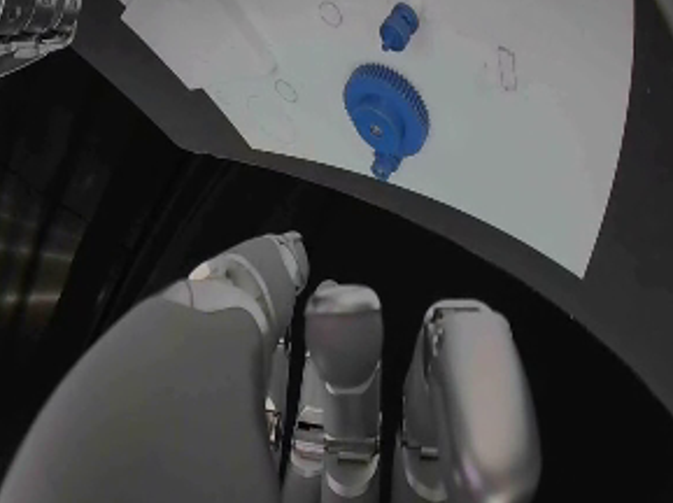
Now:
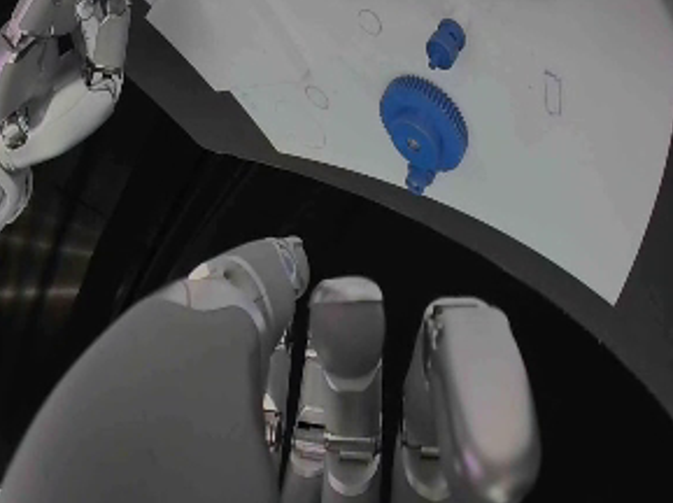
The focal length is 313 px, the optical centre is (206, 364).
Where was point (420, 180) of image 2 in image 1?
[385, 166]
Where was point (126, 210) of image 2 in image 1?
[107, 213]
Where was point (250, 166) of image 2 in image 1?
[229, 165]
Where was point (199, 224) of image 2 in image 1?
[178, 226]
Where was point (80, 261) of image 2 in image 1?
[61, 266]
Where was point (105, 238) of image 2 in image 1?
[86, 242]
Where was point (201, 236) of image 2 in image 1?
[180, 237]
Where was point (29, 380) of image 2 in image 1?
[11, 386]
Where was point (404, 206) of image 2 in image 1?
[373, 195]
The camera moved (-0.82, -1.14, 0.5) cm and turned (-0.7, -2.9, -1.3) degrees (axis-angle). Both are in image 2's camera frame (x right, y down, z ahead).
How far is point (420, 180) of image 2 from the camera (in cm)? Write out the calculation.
Match in image 1: (385, 166)
Lens distortion: too large to triangulate
Depth: about 18.1 cm
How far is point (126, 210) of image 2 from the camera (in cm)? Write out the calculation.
Match in image 1: (107, 213)
Lens distortion: too large to triangulate
Depth: about 91.5 cm
